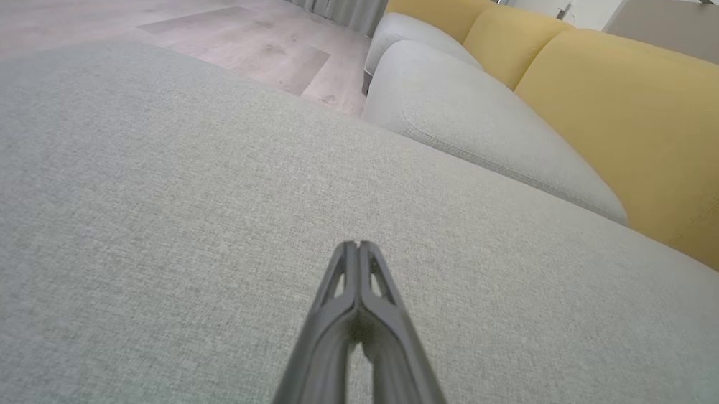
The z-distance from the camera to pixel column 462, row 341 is 19.9 centimeters.
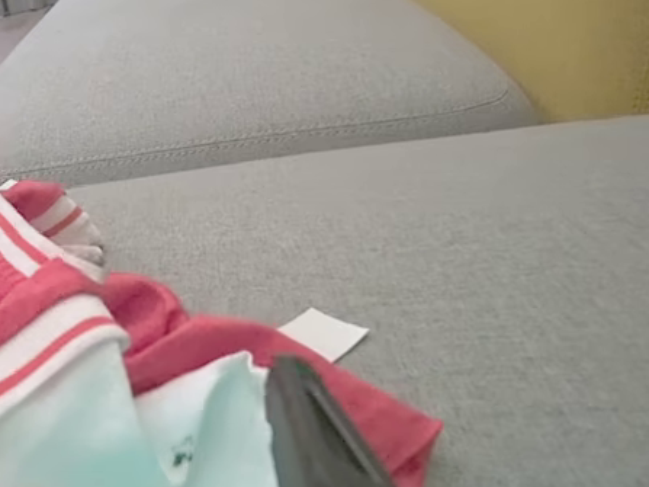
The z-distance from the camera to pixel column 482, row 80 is 66.1 centimeters.
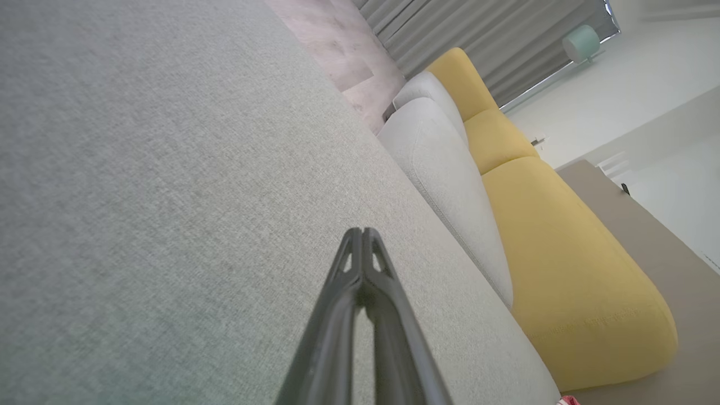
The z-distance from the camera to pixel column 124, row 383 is 9.4 centimeters.
